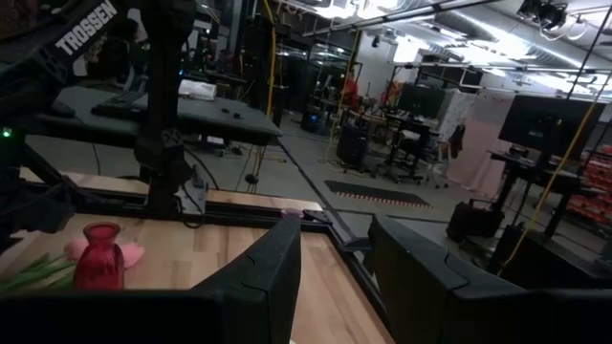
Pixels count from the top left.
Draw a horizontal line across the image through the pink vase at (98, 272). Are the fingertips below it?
no

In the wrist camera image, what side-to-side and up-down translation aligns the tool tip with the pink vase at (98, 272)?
23.8 centimeters left, 16.2 centimeters down

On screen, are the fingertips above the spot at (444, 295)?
yes

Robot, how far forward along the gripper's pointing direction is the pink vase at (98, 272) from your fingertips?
approximately 17.7 centimeters

